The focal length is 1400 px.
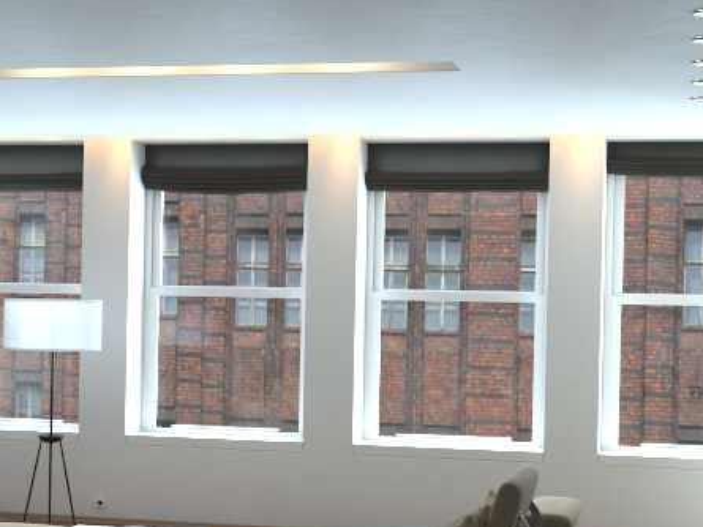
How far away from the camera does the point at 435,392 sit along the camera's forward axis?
1079 centimetres

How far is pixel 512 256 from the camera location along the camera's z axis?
423 inches

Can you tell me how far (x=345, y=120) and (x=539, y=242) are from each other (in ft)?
6.42

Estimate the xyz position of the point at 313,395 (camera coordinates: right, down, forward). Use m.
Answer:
(-0.29, 1.01, 10.68)

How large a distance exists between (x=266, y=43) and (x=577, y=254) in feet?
13.2

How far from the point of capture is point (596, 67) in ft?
24.3

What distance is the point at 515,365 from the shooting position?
420 inches

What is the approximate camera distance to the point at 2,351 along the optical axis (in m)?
11.7

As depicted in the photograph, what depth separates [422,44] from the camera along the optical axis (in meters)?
6.92

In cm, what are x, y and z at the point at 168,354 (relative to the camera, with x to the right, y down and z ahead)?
(-148, 74, 1132)

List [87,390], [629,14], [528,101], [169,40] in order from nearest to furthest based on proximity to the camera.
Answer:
[629,14] < [169,40] < [528,101] < [87,390]

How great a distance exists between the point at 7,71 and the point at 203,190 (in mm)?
3133

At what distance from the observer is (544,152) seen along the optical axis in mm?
10625

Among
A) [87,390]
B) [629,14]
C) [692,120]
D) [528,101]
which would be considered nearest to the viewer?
[629,14]

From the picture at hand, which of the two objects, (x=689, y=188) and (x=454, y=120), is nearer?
(x=454, y=120)

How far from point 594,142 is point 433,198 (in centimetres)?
136

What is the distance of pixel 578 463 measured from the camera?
10191 millimetres

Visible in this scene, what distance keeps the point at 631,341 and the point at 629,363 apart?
6.6 inches

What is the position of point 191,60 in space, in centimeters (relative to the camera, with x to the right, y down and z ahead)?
(-85, -108, 751)

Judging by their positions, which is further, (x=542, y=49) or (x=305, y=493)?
(x=305, y=493)

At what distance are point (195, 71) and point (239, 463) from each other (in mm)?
3853

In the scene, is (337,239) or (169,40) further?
(337,239)

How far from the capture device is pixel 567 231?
10281 mm
